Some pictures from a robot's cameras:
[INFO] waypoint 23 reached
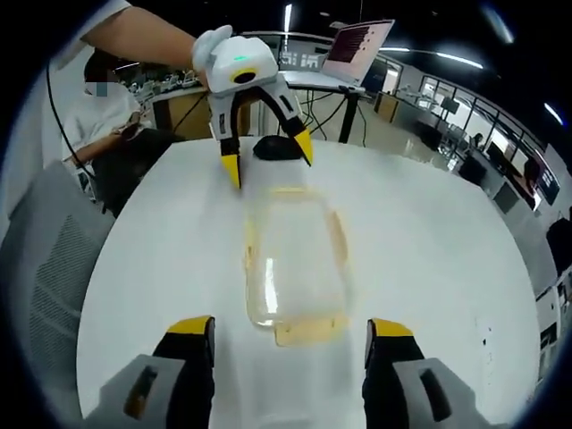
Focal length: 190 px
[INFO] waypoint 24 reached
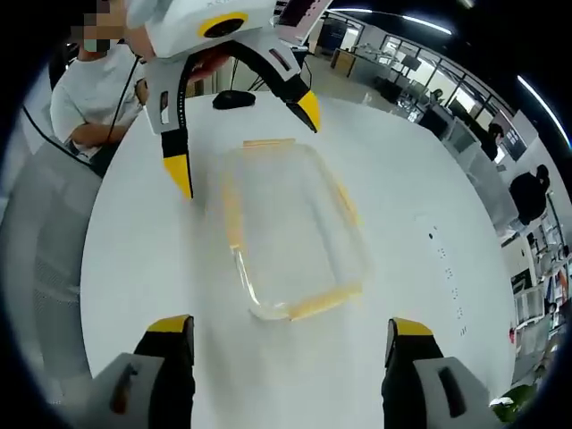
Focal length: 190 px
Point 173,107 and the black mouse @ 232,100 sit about 31.4 cm from each other.
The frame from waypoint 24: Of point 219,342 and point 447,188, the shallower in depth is point 219,342.
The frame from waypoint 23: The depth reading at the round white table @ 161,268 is 17.9 cm.
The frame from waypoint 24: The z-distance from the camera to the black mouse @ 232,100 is 34.1 cm.
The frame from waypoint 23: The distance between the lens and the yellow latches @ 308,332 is 15.1 cm.
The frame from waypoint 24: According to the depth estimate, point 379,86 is 326.4 cm from the camera.
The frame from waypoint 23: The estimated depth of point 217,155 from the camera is 34.0 cm.
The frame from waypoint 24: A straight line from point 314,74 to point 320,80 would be 44.2 cm long.
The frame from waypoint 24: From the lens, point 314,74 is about 295.3 cm away.
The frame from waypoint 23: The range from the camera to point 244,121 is 164.5 cm.
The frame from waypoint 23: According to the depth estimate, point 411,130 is 350.7 cm from the camera.
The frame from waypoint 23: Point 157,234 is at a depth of 20.7 cm.
